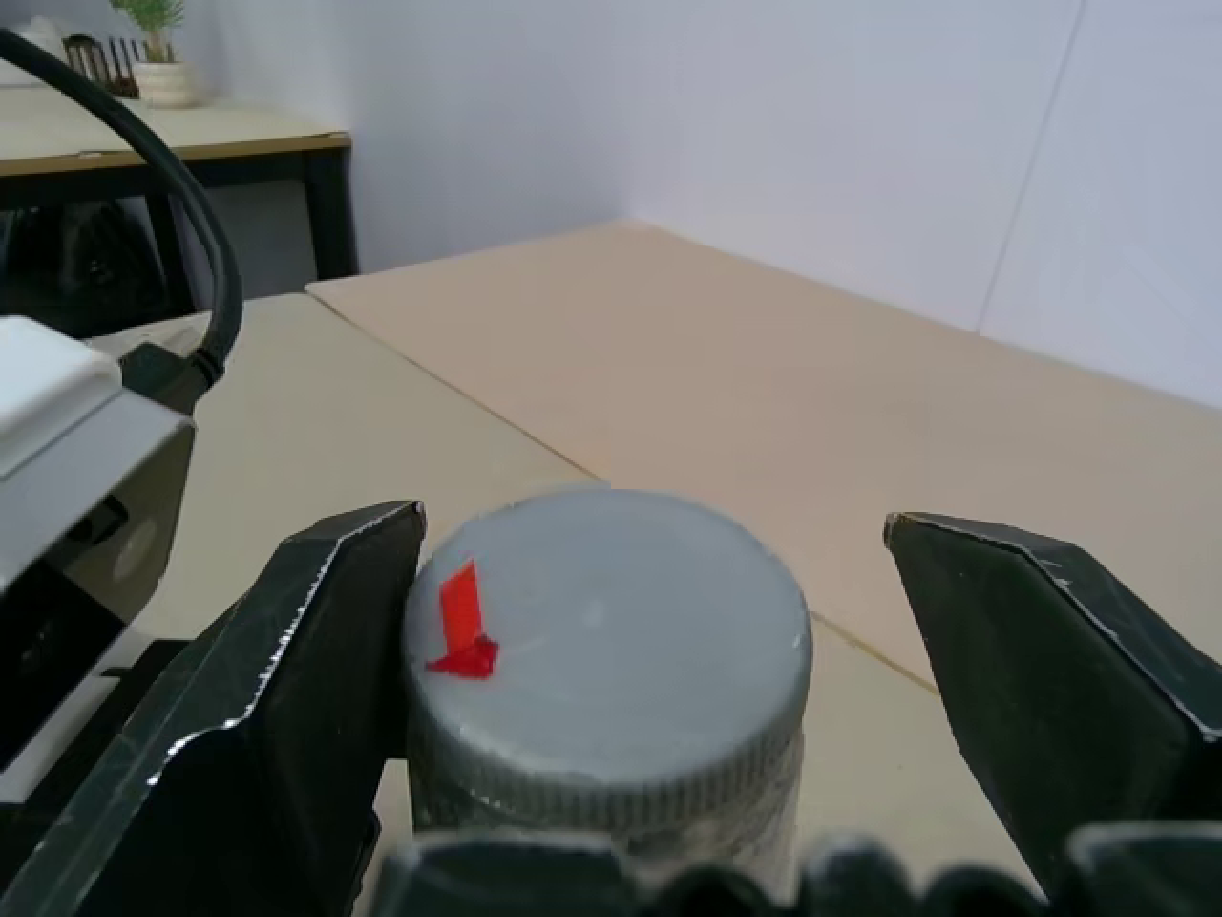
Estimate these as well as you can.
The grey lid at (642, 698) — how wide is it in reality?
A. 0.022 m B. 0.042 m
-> B
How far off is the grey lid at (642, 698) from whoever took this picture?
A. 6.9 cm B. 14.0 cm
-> A
